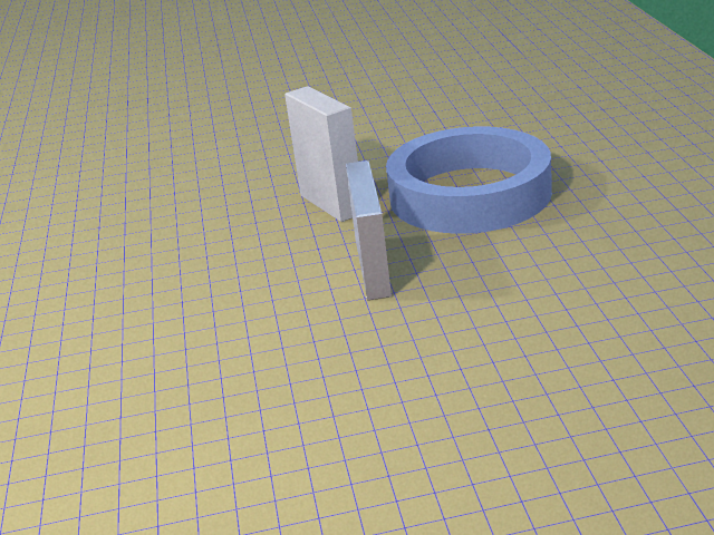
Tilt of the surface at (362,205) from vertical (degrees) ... 89°
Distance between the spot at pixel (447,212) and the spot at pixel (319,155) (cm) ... 8.6 cm
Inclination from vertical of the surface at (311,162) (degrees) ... 0°
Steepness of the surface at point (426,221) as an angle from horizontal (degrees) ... 90°
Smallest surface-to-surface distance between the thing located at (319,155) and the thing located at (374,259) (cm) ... 2.8 cm
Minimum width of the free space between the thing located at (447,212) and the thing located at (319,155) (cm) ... 1.7 cm
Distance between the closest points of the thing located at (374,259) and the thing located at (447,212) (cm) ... 2.4 cm
